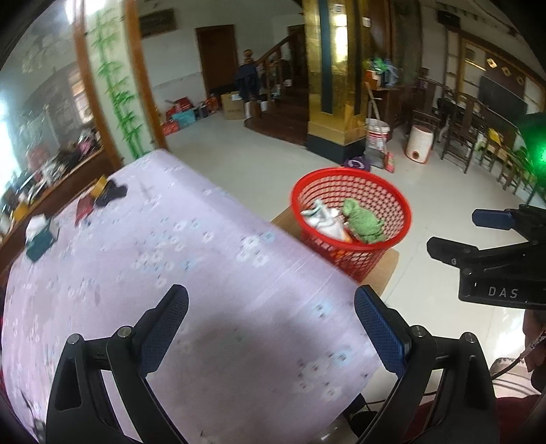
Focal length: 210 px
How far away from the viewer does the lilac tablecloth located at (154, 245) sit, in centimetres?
33.5 centimetres
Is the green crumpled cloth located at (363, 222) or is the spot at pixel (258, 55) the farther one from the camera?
The spot at pixel (258, 55)
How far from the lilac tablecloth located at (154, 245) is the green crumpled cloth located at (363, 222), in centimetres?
39.0 centimetres
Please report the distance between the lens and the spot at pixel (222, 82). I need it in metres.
3.844 metres
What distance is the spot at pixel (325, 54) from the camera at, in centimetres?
128.8 centimetres
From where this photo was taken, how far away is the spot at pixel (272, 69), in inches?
99.1 inches
